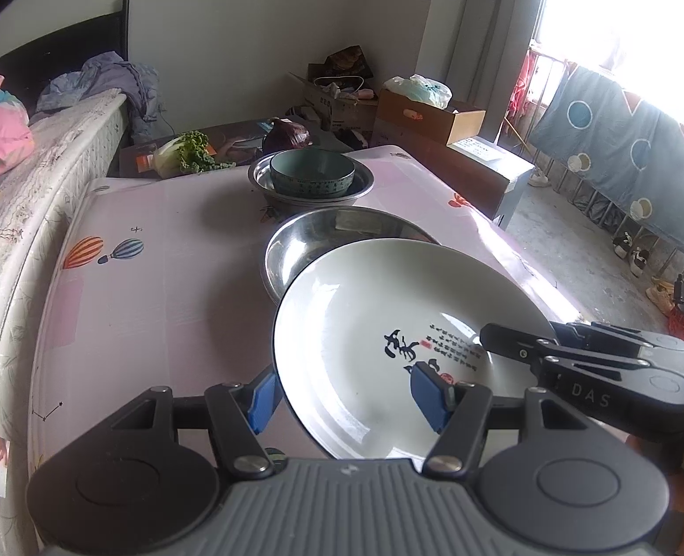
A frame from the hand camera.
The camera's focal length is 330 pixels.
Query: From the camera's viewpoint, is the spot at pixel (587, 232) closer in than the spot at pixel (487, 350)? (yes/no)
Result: no
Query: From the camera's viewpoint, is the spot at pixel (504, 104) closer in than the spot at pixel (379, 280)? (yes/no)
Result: no
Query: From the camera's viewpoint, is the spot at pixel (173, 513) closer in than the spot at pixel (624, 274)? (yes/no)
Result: yes
